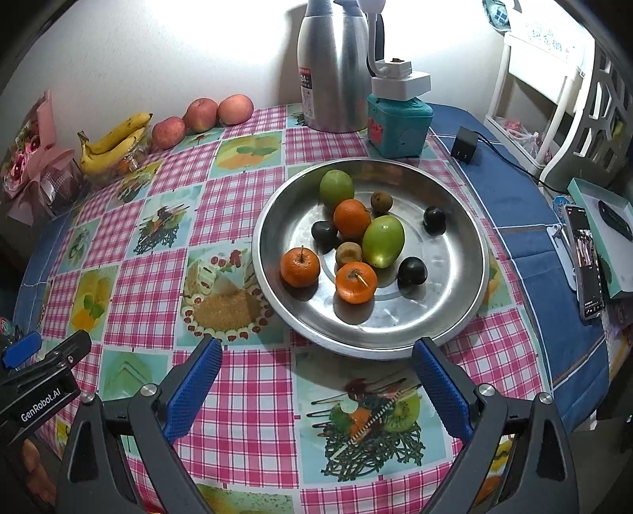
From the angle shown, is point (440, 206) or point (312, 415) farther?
point (440, 206)

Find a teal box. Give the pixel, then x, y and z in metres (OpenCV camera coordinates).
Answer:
(398, 123), at (0.108, -0.194, 0.261)

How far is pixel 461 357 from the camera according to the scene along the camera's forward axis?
0.179m

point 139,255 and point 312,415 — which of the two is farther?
point 139,255

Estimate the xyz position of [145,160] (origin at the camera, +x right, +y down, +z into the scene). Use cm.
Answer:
(-38.3, -25.1, 40.5)

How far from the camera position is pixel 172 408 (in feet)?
0.196

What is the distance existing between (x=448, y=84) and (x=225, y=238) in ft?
2.010

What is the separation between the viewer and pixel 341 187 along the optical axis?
0.249 m

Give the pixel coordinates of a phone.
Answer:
[586,261]

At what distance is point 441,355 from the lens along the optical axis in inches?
3.39

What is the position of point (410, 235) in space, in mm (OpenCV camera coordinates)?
(104, -40, 251)

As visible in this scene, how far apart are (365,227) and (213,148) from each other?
323mm

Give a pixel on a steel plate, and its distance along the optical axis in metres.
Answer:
(455, 316), 0.180 metres

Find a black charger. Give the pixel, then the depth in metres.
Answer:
(465, 144), 0.292 metres

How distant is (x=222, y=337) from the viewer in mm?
211

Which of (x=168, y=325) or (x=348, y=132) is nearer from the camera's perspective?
(x=168, y=325)

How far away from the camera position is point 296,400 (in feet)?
0.576

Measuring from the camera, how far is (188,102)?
1.296ft

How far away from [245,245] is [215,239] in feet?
0.137

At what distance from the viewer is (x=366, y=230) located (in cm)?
22.3

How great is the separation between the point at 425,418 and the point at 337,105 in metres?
0.424

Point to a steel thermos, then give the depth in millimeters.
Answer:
(334, 67), 266 millimeters
